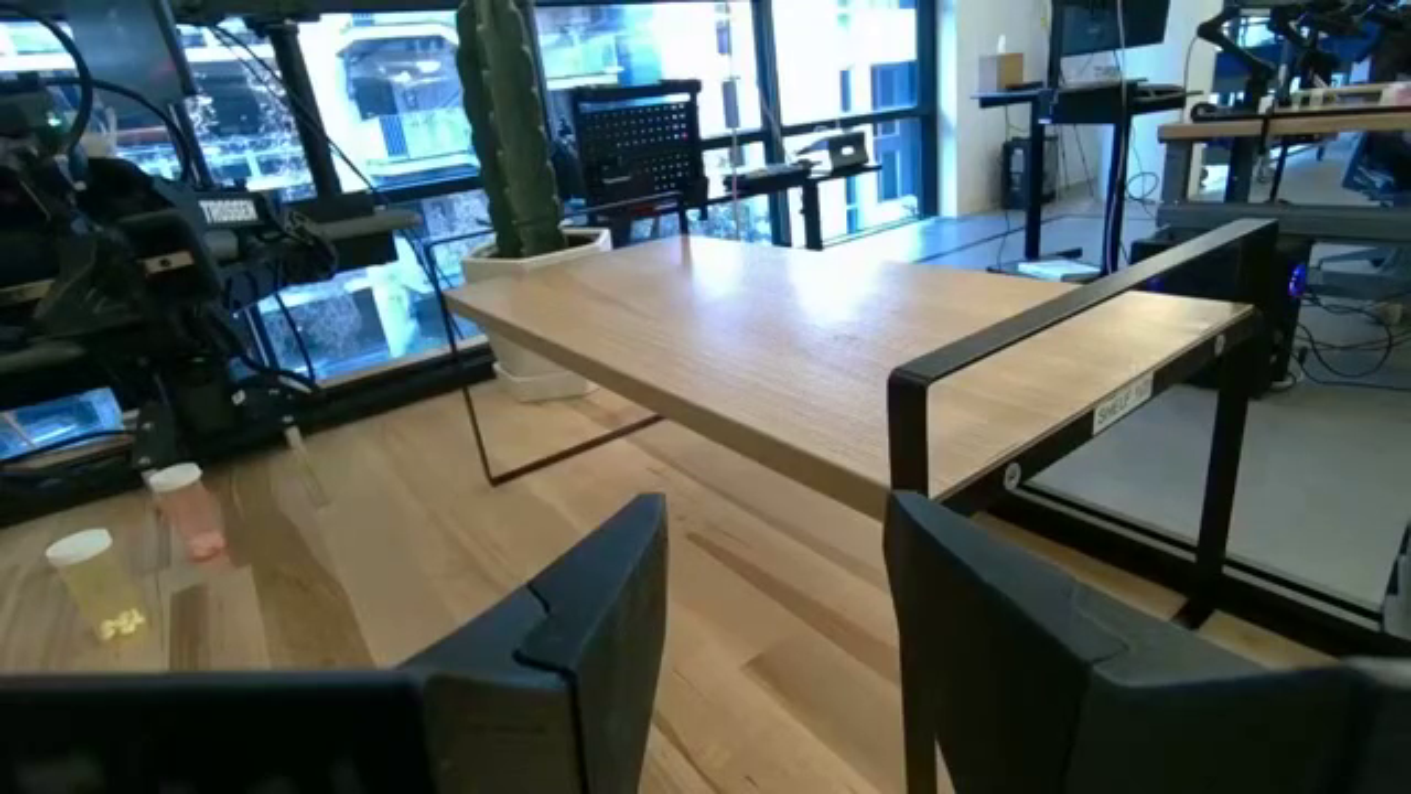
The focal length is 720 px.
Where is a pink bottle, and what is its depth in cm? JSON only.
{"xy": [188, 508], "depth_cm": 46.6}
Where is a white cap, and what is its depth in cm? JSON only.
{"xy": [84, 543], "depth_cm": 38.6}
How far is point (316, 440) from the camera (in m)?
0.655
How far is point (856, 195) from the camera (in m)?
4.734
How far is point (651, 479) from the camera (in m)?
0.511
